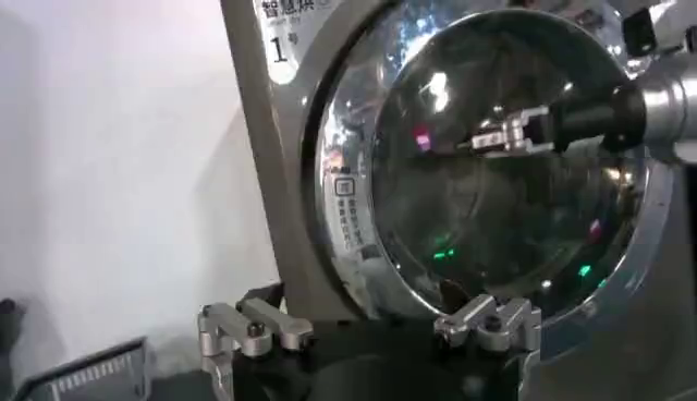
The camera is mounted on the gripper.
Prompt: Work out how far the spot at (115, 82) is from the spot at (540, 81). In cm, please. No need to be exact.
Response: 110

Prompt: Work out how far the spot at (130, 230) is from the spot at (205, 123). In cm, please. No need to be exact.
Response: 39

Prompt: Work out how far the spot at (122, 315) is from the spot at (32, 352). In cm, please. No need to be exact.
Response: 30

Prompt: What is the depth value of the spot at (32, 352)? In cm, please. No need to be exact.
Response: 110

